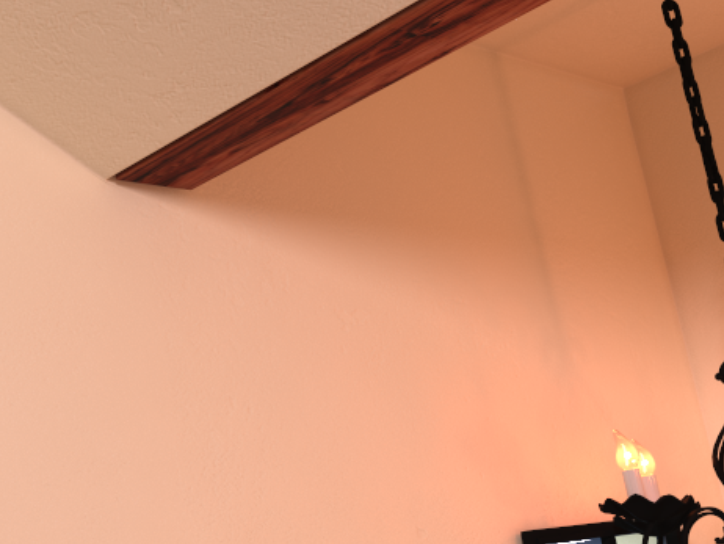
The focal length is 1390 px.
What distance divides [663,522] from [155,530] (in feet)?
3.04

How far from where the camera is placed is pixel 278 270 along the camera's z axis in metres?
1.97

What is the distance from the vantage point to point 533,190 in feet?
8.27

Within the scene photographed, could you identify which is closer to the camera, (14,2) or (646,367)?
(14,2)

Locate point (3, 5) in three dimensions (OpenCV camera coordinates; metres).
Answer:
(-0.40, -0.29, 1.58)

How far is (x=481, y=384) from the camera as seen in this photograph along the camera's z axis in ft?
7.27

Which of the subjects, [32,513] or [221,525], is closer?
[32,513]

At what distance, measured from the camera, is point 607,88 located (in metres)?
2.84

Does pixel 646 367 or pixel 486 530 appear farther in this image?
pixel 646 367

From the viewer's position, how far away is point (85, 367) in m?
1.67

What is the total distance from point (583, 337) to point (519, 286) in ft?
0.59

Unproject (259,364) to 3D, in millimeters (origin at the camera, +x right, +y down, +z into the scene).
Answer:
(-139, 125, 1878)

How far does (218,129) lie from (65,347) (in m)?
0.32

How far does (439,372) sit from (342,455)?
0.28m

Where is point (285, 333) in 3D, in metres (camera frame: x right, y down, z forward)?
(-0.11, 0.09, 1.94)

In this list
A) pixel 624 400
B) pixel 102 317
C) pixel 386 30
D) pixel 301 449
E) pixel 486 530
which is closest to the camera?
pixel 386 30

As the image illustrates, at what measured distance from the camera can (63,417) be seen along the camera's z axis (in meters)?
1.62

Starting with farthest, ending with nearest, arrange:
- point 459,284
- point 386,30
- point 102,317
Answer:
point 459,284 > point 102,317 > point 386,30

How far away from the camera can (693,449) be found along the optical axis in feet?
8.60

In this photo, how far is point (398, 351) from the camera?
2098 millimetres

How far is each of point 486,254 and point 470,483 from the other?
1.39 ft

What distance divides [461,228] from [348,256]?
299 mm

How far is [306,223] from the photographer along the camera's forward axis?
6.72ft
